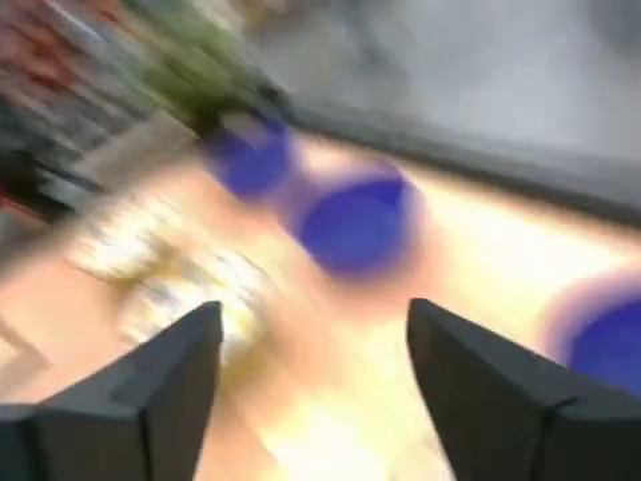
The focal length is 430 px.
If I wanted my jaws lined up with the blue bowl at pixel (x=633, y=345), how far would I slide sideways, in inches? 8.0 to the right
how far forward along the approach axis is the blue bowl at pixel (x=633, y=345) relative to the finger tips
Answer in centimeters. 11.7
